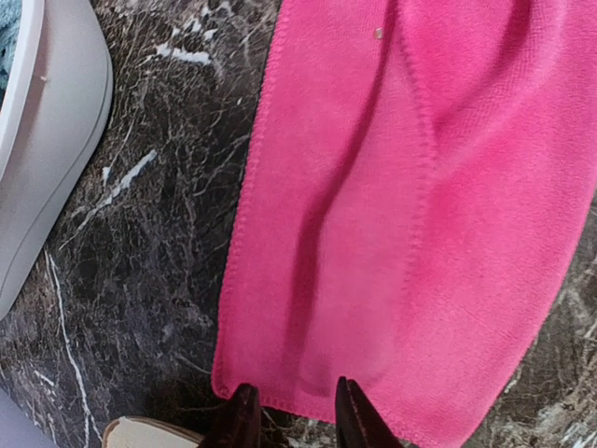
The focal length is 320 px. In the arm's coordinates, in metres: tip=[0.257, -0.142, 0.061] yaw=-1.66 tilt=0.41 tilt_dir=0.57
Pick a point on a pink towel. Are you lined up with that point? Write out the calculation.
Pink towel: pixel (422, 167)
Going straight down, the gripper lands at: (322, 339)
Gap right in the picture: about 0.040 m
Gap up in the picture: about 0.073 m
Picture right, in the arm's axes = (cos(yaw), sin(yaw)) = (cos(-1.66), sin(-1.66)) = (-0.089, -0.996)
Picture up, in the arm's axes = (-sin(yaw), cos(yaw)) = (0.996, -0.089)
Move = gap right * picture right + gap up * picture up = 0.040 * (-0.089, -0.996) + 0.073 * (0.996, -0.089) = (0.069, -0.046) m
Target = tip + move = (0.257, -0.142) + (0.069, -0.046) = (0.326, -0.188) m
Distance to move = sqrt(0.069^2 + (-0.046)^2) = 0.083 m
Lined up (within 0.02 m)? 0.083 >= 0.02, so no
